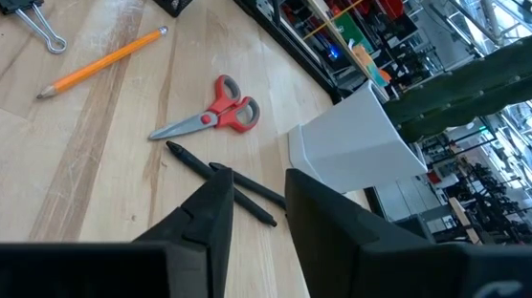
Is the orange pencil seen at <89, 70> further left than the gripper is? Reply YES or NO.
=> YES
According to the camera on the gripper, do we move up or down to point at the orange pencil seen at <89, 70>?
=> Up
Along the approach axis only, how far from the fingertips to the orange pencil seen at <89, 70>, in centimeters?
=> 14.2 centimetres
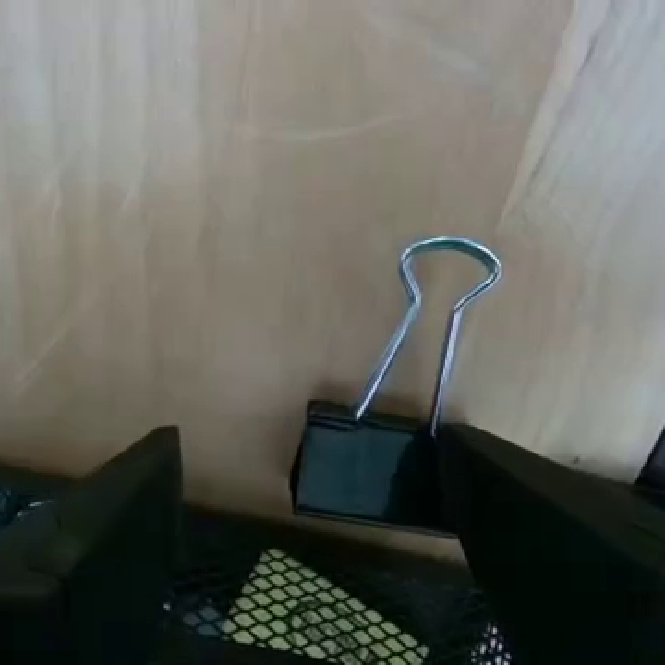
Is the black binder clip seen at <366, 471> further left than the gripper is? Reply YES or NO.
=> NO
